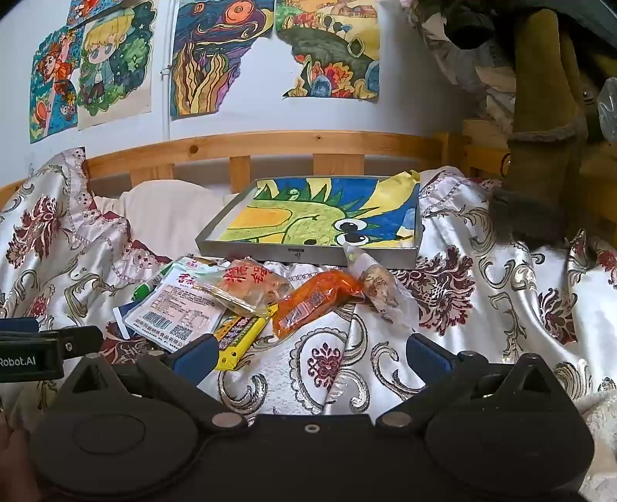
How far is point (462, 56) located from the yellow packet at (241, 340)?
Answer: 61.7 centimeters
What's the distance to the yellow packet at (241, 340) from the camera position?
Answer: 26.6 centimeters
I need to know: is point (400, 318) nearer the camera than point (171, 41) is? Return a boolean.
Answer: true
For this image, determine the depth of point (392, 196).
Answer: 54.3 centimeters
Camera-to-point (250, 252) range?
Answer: 43.6 centimeters
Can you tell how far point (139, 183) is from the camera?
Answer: 61.3 centimeters
